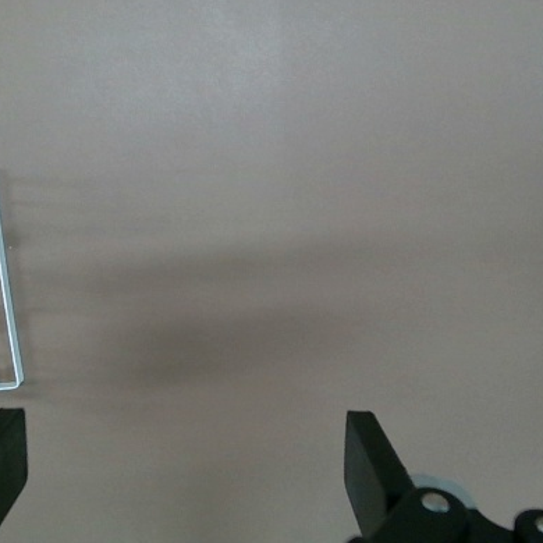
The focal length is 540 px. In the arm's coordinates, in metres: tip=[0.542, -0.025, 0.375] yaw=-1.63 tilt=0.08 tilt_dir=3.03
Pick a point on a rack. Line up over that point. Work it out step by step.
Rack: pixel (0, 279)
Going straight down, the gripper lands at: (214, 216)
Offset right in the picture: about -0.216 m
Offset up in the picture: about -0.061 m
Picture right, in the arm's axes = (cos(yaw), sin(yaw)) = (cos(-1.63), sin(-1.63)) = (-0.059, -0.998)
Picture up, in the arm's axes = (-sin(yaw), cos(yaw)) = (0.998, -0.059)
Move = offset right * picture right + offset up * picture up = -0.216 * (-0.059, -0.998) + (-0.061) * (0.998, -0.059) = (-0.048, 0.219) m
Goal = tip + move = (0.542, -0.025) + (-0.048, 0.219) = (0.494, 0.194) m
Length of the move = sqrt((-0.048)^2 + 0.219^2) = 0.224 m
Lined up before moving (within 0.02 m)? 0.224 >= 0.02, so no
